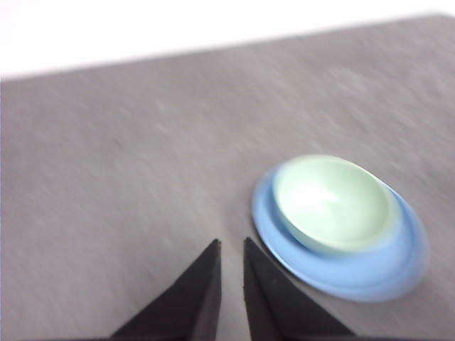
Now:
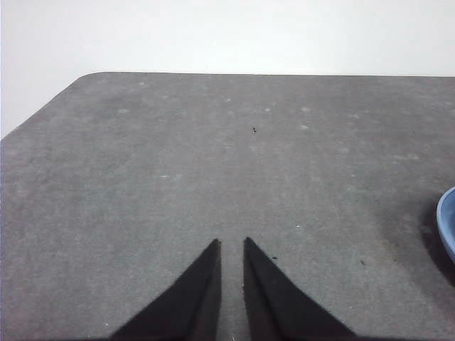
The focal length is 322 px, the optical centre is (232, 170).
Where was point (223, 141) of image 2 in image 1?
[86, 162]
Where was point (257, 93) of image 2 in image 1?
[111, 90]
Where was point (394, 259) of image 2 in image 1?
[231, 246]
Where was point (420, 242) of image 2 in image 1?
[248, 226]
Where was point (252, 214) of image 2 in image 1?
[125, 238]
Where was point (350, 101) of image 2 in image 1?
[198, 86]
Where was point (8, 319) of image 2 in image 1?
out of view
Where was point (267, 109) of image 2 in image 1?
[123, 111]
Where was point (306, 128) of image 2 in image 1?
[162, 128]
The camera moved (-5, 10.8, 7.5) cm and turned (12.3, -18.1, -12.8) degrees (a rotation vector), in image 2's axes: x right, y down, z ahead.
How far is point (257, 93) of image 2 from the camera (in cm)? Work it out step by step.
Match in image 1: (111, 90)
Lens distortion: small
Corrected for the turn = (111, 90) rotated by (-12.3, 18.1, 12.8) degrees = (231, 151)
Disparity in y = 151 - 93 = 58 px
Pixels from centre = 151 - 170 = -19 px
Depth = (focal length × move down - pixels from centre × move ahead) / disparity = (322 × 10.8 - (-19) × 7.5) / 58 = (3477.6 - (-142.5)) / 58 = 3620.1 / 58 = 62.4 cm
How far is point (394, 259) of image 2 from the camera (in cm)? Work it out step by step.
Match in image 1: (231, 246)
Lens distortion: small
Corrected for the turn = (231, 246) rotated by (-12.3, 18.1, 12.8) degrees = (312, 339)
Disparity in x = 312 - 394 = -82 px
Pixels from centre = 312 - 232 = 80 px
Depth = (focal length × move right - pixels from centre × move ahead) / disparity = (322 × (-5) - 80 × 7.5) / (-82) = (-1610 - 600) / (-82) = -2210 / (-82) = 27.0 cm
